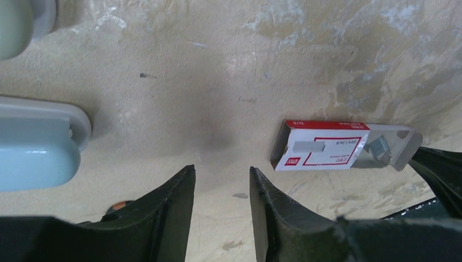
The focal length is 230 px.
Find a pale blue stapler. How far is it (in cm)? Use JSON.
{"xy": [32, 147], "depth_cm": 9.7}
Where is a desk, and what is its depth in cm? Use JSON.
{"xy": [218, 65], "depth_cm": 13.2}
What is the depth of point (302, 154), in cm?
16.7
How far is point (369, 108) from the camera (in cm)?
17.5
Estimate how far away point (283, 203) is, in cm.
8.7
